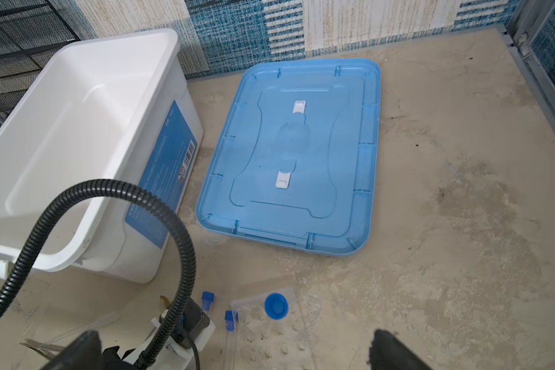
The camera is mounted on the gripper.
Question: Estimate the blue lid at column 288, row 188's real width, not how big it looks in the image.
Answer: 25.0 cm

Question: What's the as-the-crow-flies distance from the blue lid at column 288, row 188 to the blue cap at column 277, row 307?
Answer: 15.7 cm

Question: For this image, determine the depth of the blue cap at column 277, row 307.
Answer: 34.0 cm

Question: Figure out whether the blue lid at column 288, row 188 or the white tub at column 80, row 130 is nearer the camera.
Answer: the blue lid

